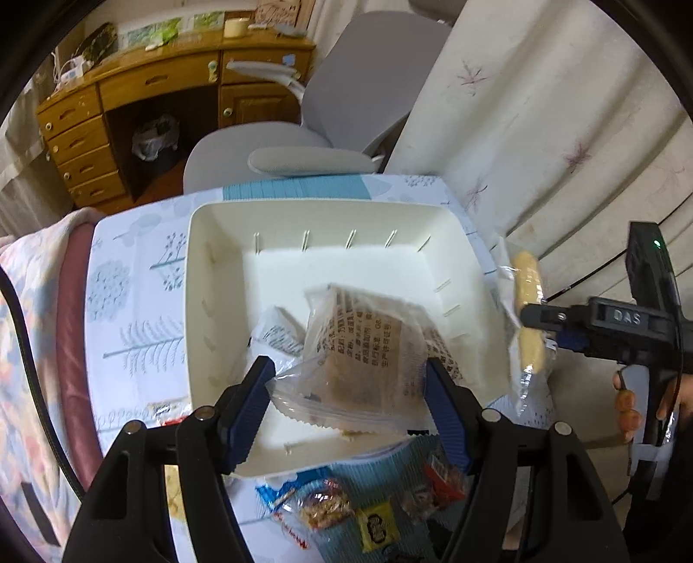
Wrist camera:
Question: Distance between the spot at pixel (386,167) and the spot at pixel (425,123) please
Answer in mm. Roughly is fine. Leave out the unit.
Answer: 161

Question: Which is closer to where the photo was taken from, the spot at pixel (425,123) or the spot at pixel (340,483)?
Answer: spot at pixel (340,483)

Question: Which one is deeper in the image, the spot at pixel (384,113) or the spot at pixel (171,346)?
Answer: spot at pixel (384,113)

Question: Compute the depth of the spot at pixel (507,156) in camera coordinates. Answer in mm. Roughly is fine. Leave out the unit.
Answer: 362

